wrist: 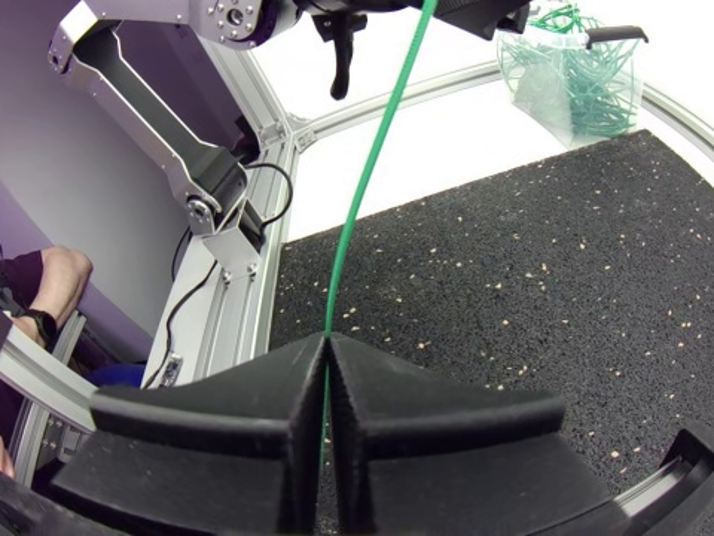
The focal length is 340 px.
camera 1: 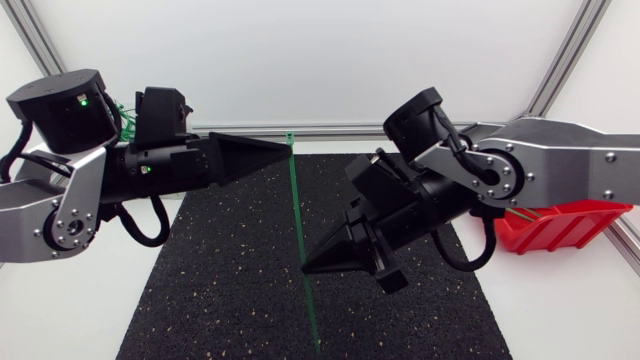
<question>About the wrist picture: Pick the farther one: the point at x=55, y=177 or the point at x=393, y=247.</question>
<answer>the point at x=55, y=177</answer>
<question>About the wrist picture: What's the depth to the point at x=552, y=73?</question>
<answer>32.9 cm</answer>
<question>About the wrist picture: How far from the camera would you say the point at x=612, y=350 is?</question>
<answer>21.1 cm</answer>
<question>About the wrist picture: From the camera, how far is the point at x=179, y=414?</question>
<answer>3.7 cm</answer>
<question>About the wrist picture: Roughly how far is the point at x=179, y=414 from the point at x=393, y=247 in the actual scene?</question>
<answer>35.3 cm</answer>
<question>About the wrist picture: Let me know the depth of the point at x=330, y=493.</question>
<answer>22.2 cm</answer>
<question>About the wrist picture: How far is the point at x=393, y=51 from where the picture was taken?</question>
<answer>60.9 cm</answer>
